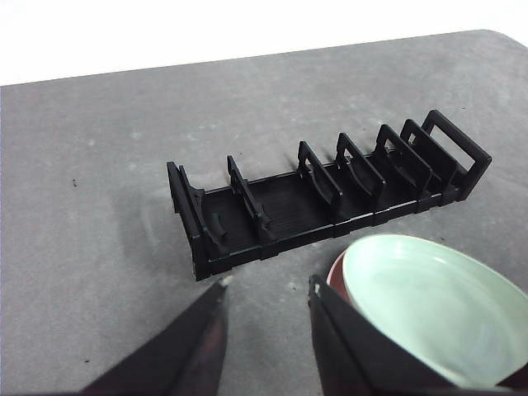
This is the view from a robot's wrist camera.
- Q: lateral offset of the pale green plate at (x=450, y=309) from the end effector's fingertips. I need it in cm. Number only. Positive means right.
= 17.8
- How far away along the pointing direction is the rack at (x=239, y=223) from the gripper fingertips? I need it in cm. Number only.
= 32.8
- What is the forward (approach-axis) distance from the jaw tips to the pale green plate at (x=450, y=309)? I need it in cm. Number only.
= 20.8
- As seen by the hand camera, should the hand move up or down to line up on the pale green plate at (x=450, y=309)?
= down
- The rack at (x=239, y=223) on the left side of the tool? (Y/N)
= Y
